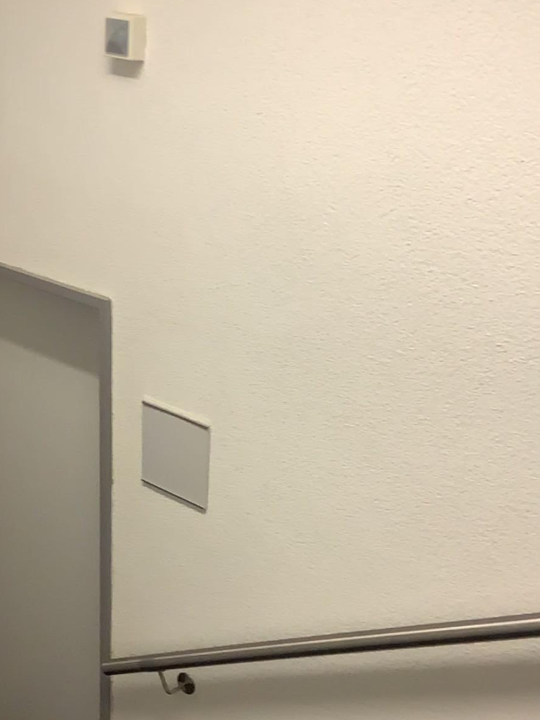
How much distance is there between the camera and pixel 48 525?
292 centimetres

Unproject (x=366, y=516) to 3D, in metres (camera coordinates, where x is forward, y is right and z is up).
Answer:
(1.97, 0.19, -0.32)

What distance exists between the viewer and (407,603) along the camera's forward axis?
77.5 inches

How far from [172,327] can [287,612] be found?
0.69 metres

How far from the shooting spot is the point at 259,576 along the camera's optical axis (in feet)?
7.21

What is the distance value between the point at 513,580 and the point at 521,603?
45 millimetres

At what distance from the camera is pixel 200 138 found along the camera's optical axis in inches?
79.1

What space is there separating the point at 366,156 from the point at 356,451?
0.57 m

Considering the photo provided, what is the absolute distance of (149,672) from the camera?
2508 millimetres

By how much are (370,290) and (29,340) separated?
1276 millimetres

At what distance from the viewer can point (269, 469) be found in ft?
6.91

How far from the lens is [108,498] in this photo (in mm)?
2674

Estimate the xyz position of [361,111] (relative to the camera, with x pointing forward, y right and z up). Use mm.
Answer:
(1765, 160, 440)

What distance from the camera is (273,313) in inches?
78.5

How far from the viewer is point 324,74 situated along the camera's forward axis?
1793 mm

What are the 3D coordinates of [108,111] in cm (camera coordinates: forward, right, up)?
(216, -36, 55)
